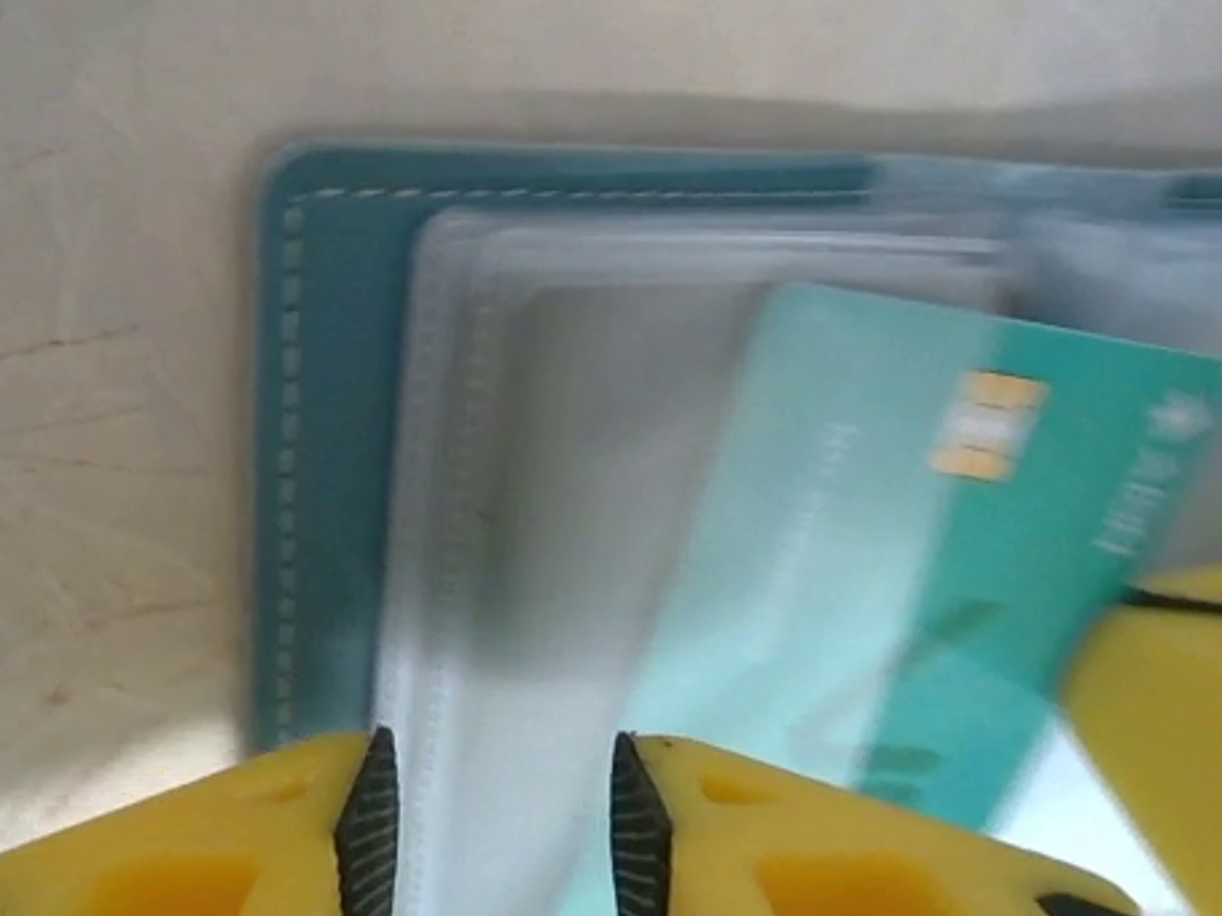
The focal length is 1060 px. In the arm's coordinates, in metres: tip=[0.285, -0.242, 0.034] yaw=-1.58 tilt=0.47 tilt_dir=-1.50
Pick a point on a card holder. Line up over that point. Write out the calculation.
Card holder: at (312, 441)
Where the gripper would land: (447, 705)
Offset right in the picture ≈ -0.009 m
Offset up in the picture ≈ 0.029 m
Picture right, in the arm's axes = (cos(yaw), sin(yaw)) = (cos(-1.58), sin(-1.58)) = (-0.009, -1.000)
Picture up, in the arm's axes = (-sin(yaw), cos(yaw)) = (1.000, -0.009)
Move = offset right · picture right + offset up · picture up = -0.009 · (-0.009, -1.000) + 0.029 · (1.000, -0.009) = (0.029, 0.009) m
Target = tip + move = (0.285, -0.242) + (0.029, 0.009) = (0.314, -0.233) m
Distance to move = √(0.029² + 0.009²) = 0.030 m
Lined up before the move (within 0.02 m)? 0.030 ≥ 0.02, so no
